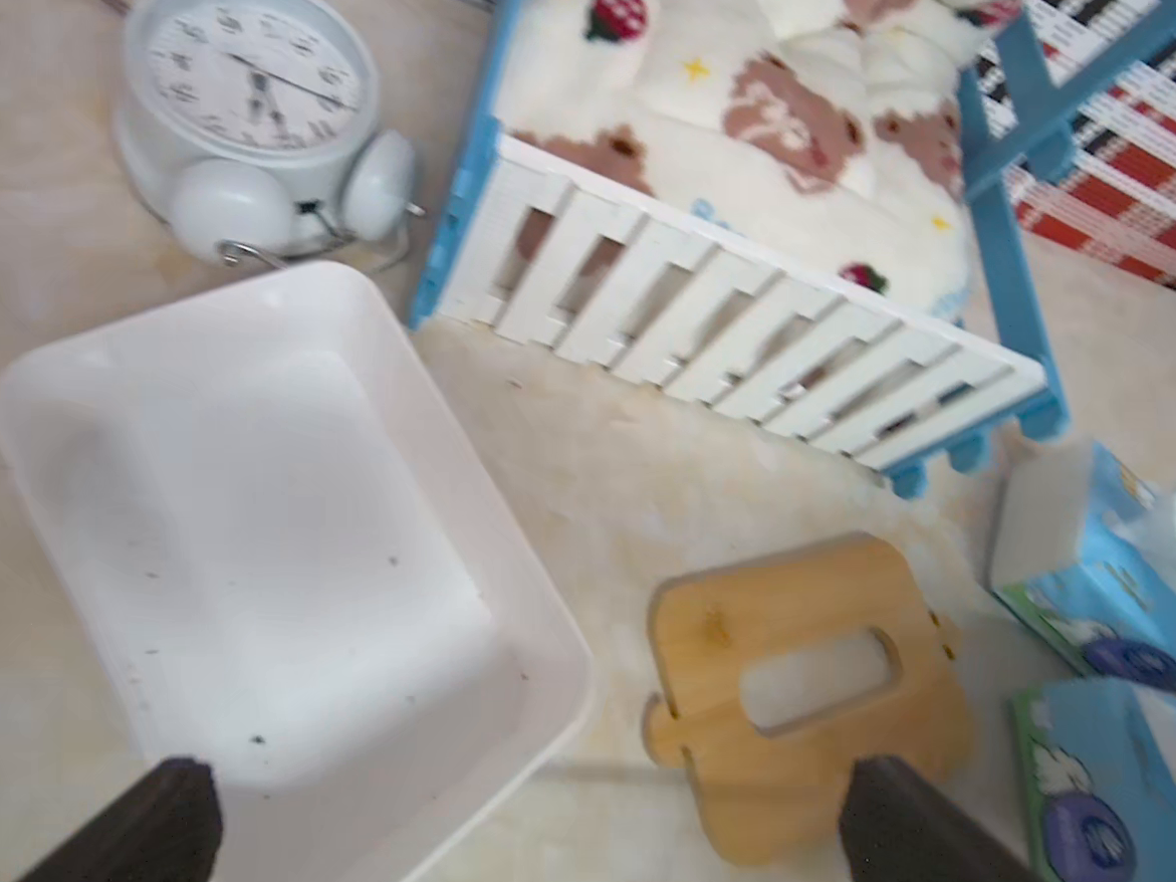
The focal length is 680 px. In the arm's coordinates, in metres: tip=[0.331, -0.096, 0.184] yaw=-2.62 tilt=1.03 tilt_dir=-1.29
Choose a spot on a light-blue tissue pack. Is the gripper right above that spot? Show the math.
Light-blue tissue pack: at (1139, 785)
Where the gripper would land: (340, 813)
Offset right in the image ≈ 0.356 m
Offset up in the image ≈ 0.011 m
Image right, in the arm's axes = (cos(yaw), sin(yaw)) = (cos(-2.62), sin(-2.62)) = (-0.867, -0.498)
Image up, in the arm's axes = (-sin(yaw), cos(yaw)) = (0.498, -0.867)
Move = offset right · image right + offset up · image up = 0.356 · (-0.867, -0.498) + 0.011 · (0.498, -0.867) = (-0.303, -0.187) m
Goal = tip + move = (0.331, -0.096) + (-0.303, -0.187) = (0.028, -0.283) m
Distance to move = √((-0.303)² + (-0.187)²) = 0.356 m
Lined up (within 0.02 m)? 0.356 ≥ 0.02, so no
